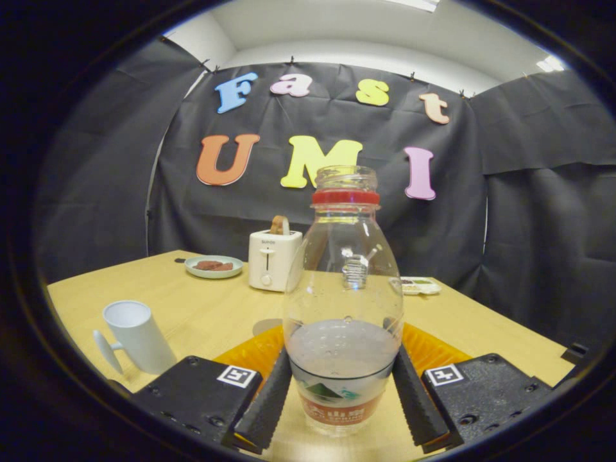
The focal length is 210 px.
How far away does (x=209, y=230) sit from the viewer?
0.896 metres

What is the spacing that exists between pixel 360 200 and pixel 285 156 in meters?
0.888

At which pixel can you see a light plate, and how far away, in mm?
(214, 266), 690 mm

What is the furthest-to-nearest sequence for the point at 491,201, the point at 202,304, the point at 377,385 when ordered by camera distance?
the point at 491,201
the point at 202,304
the point at 377,385

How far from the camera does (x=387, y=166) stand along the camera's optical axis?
851mm

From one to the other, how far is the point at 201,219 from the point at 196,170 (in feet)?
0.958

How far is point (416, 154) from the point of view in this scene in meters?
0.840

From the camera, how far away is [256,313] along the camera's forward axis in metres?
0.408

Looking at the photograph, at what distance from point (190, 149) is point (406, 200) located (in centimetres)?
113.2

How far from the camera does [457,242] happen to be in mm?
813

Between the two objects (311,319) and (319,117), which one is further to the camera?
(319,117)

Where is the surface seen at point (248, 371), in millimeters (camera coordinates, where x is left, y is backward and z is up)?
(28, -66, -66)

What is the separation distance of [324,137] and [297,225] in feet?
1.579

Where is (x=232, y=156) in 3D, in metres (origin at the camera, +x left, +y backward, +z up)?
(0.371, -0.906, 0.405)

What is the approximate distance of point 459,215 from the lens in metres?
0.817

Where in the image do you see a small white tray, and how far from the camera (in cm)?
(421,286), 55.2 cm

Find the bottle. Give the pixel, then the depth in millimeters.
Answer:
(342, 301), 81 millimeters

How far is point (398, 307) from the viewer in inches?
3.34

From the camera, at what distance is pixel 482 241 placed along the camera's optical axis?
0.797 m

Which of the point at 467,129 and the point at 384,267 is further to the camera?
the point at 467,129
